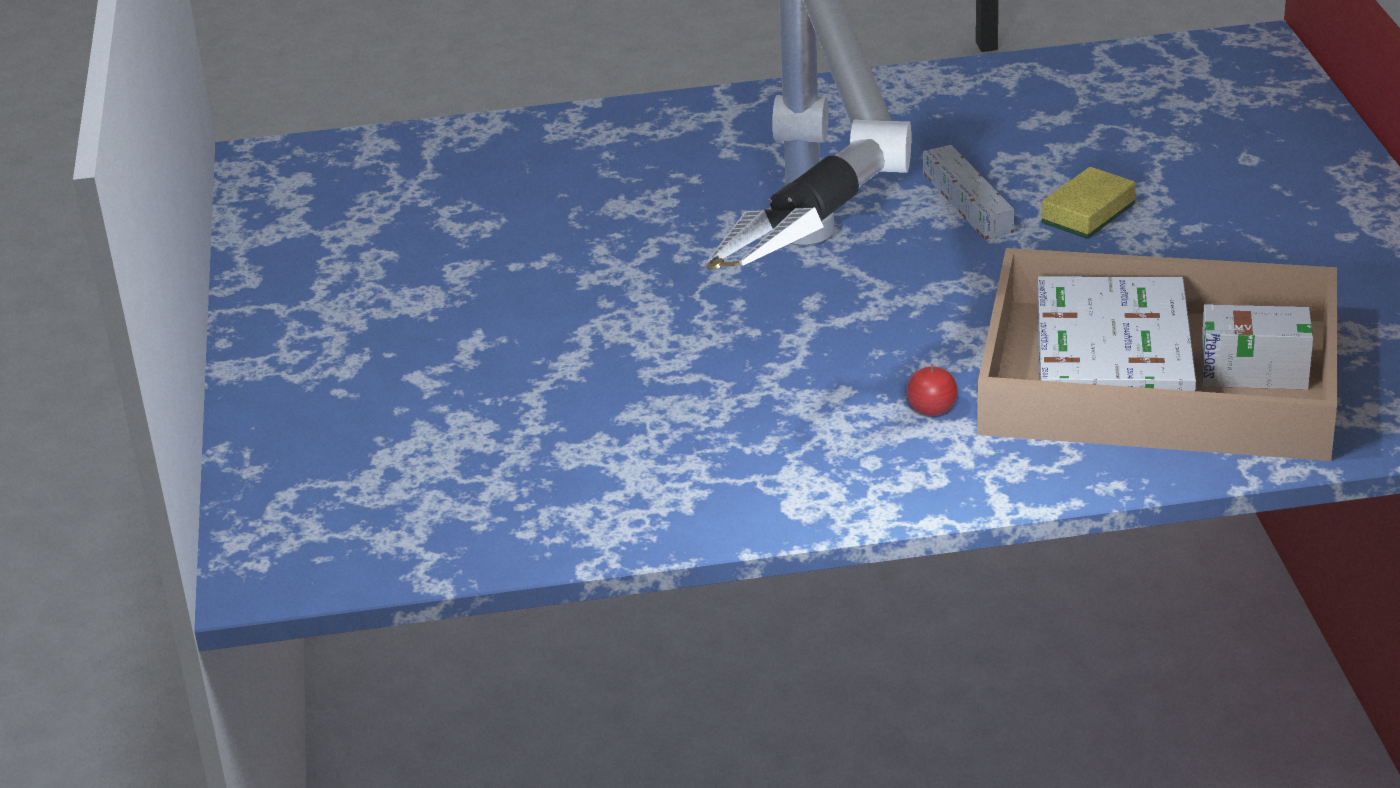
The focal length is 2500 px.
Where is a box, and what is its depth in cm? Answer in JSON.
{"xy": [1256, 346], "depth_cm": 291.9}
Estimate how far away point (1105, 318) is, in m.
2.982
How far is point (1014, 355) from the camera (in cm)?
303.8
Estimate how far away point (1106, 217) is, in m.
3.278
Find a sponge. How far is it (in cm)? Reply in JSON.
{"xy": [1088, 202], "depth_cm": 327.1}
